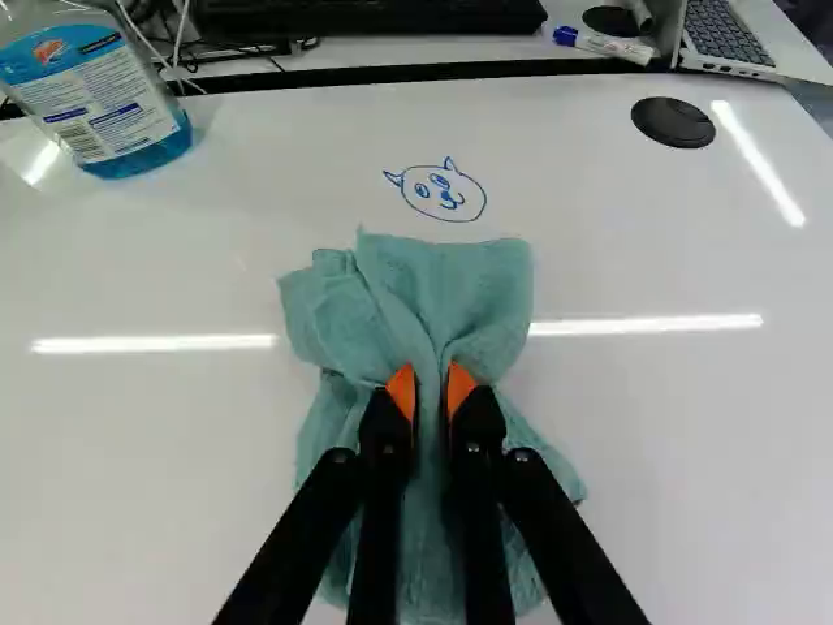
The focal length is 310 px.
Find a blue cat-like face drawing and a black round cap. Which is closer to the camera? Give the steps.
Blue cat-like face drawing: at (443, 194), depth ~ 29.2 cm
Black round cap: at (673, 120), depth ~ 33.5 cm
Depths: 29.2 < 33.5
Answer: blue cat-like face drawing
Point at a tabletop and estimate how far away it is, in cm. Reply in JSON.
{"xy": [158, 456], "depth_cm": 19.8}
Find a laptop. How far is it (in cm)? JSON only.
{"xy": [736, 31], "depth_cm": 38.7}
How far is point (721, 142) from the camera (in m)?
0.323
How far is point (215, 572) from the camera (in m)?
0.172
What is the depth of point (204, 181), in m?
0.302
